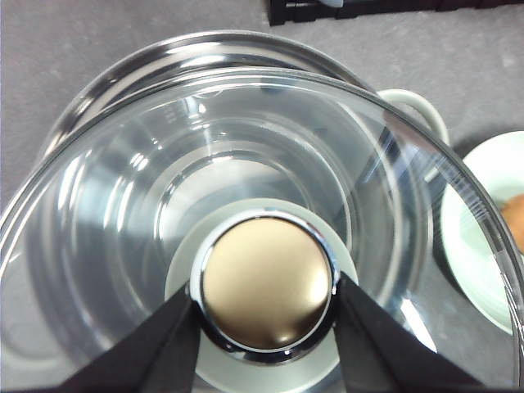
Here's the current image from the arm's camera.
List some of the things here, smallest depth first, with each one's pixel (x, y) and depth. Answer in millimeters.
white plate: [215, 366], 106 mm
white plate: [498, 163], 389 mm

